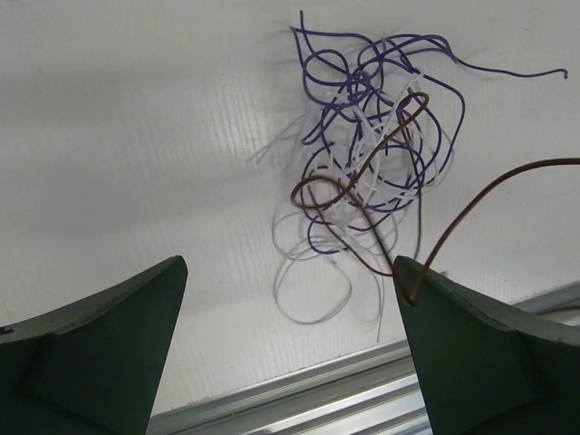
which one is more distant the surface at (138, 113) or the surface at (345, 186)
A) the surface at (138, 113) B) the surface at (345, 186)
-> B
If I'm looking through this camera, how far away is the surface at (254, 357)?
A) 13.8cm B) 25.9cm
-> B
What's the distance from my viewpoint to the surface at (537, 326)?
A) 12.0cm B) 7.5cm
-> B
